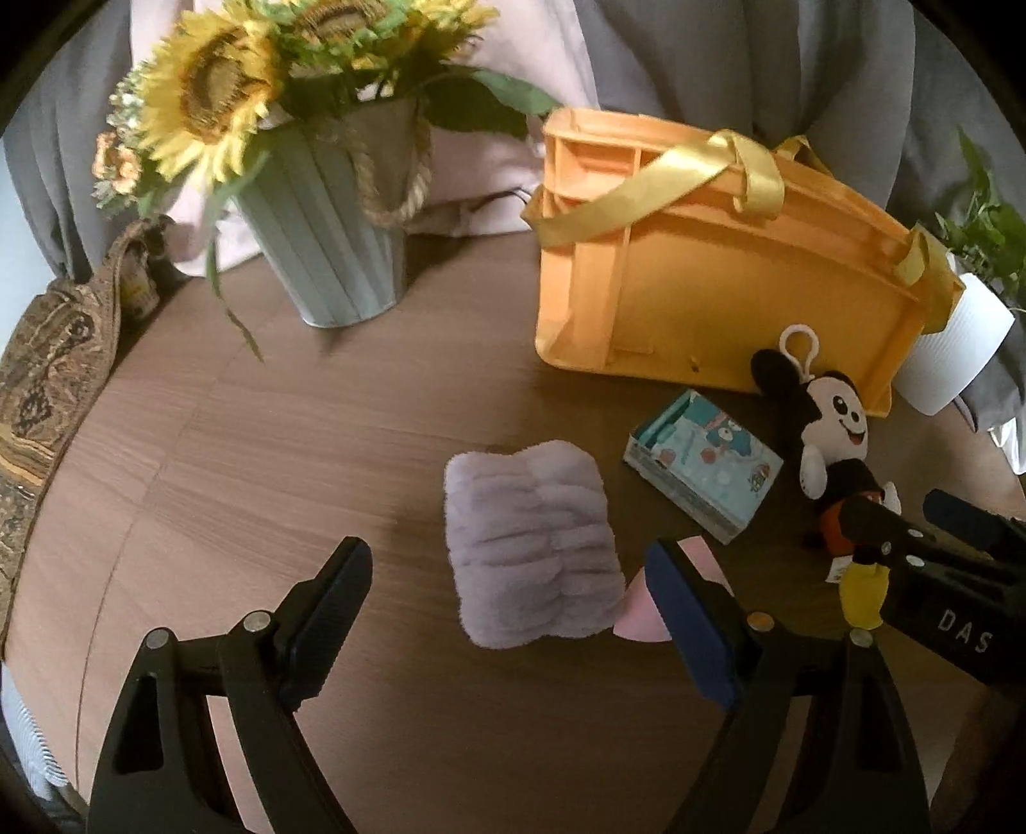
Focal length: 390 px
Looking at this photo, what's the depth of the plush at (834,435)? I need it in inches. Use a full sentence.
The estimated depth of the plush at (834,435) from the camera is 6.1 inches.
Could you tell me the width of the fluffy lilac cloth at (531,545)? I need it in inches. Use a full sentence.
A grasp on the fluffy lilac cloth at (531,545) requires a jaw opening of about 2.1 inches.
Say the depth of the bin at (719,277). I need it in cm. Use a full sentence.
The bin at (719,277) lies at roughly 17.5 centimeters from the camera.
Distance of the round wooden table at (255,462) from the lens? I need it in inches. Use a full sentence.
From the viewpoint of this photo, the round wooden table at (255,462) is 8.0 inches away.
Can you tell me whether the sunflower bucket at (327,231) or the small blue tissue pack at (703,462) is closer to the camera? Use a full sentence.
Weighing the sunflower bucket at (327,231) against the small blue tissue pack at (703,462) for camera distance, the nearer is the small blue tissue pack.
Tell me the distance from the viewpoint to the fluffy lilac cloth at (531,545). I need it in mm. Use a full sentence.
In this image, the depth of the fluffy lilac cloth at (531,545) is roughly 116 millimeters.
